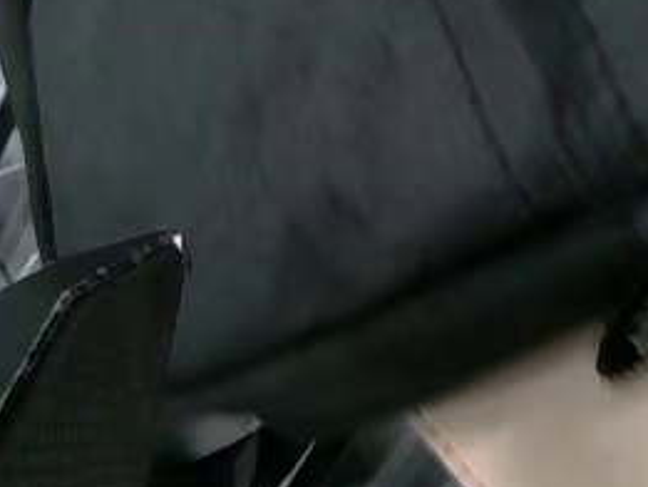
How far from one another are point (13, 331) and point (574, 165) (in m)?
0.056

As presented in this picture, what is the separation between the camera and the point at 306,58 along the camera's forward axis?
130 millimetres

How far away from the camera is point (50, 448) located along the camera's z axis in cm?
7.3

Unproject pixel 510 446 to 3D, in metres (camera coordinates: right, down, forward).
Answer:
(0.026, 0.029, 0.138)

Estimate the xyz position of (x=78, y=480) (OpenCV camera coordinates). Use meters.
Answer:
(-0.018, 0.018, 0.078)

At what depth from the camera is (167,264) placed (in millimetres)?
101

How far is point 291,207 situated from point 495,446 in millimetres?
45

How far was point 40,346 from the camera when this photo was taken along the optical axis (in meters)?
0.074

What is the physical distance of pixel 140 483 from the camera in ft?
0.299

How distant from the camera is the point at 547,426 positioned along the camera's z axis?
0.438ft

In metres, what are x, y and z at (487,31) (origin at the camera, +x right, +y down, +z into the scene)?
(0.018, -0.023, 0.105)

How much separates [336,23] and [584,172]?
42 mm

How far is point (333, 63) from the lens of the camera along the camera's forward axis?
0.125 metres

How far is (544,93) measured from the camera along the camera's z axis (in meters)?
0.100

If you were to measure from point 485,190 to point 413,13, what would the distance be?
25mm

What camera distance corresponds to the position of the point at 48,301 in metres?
0.081
